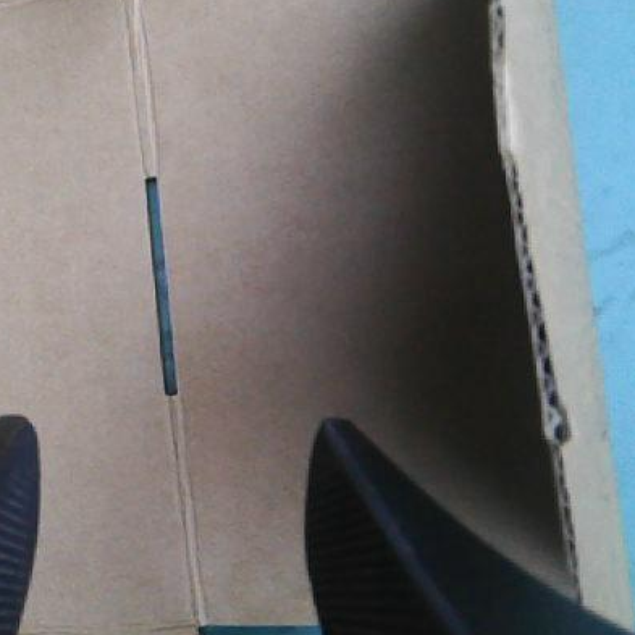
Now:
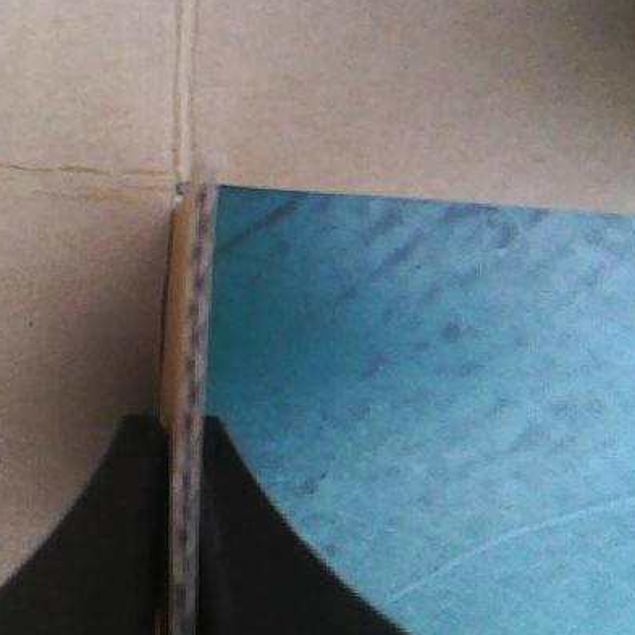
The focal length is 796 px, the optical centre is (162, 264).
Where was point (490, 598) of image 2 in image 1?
out of view
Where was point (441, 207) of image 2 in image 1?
hidden
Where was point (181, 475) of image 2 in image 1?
on the gripper
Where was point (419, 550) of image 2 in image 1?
out of view
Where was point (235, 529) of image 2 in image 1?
on the gripper
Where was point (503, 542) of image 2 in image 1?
out of view
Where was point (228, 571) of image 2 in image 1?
on the gripper
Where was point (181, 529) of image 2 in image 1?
on the gripper
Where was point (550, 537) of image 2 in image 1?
out of view
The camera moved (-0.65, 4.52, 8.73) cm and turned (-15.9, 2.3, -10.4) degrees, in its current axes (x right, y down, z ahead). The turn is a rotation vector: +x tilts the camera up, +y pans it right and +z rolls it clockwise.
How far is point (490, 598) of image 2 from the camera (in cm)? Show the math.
In image 1: out of view, so can't triangulate
Depth by eye ~ 15.2 cm
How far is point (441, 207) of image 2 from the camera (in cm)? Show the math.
In image 1: hidden, so can't triangulate
Depth by eye ~ 14.0 cm
